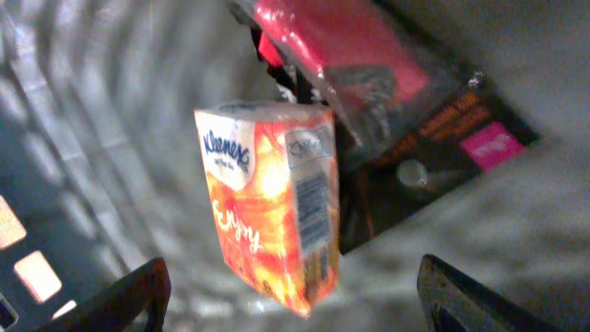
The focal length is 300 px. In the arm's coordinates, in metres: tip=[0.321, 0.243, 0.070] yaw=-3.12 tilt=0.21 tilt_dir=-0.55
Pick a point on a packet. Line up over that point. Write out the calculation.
Packet: pixel (267, 139)
Going straight down, the gripper lands at: (294, 267)
Gap right in the picture ≈ -0.008 m
Gap up in the picture ≈ 0.043 m
Picture right, in the arm's axes = (cos(yaw), sin(yaw)) = (cos(-3.12), sin(-3.12)) = (-1.000, -0.022)
Picture up, in the arm's axes = (-sin(yaw), cos(yaw)) = (0.022, -1.000)
Move = gap right * picture right + gap up * picture up = -0.008 * (-1.000, -0.022) + 0.043 * (0.022, -1.000) = (0.009, -0.043) m
Goal = tip + move = (0.321, 0.243) + (0.009, -0.043) = (0.330, 0.200) m
Distance to move = sqrt(0.009^2 + (-0.043)^2) = 0.044 m
Lined up to begin with (within 0.02 m)? 0.044 >= 0.02, so no
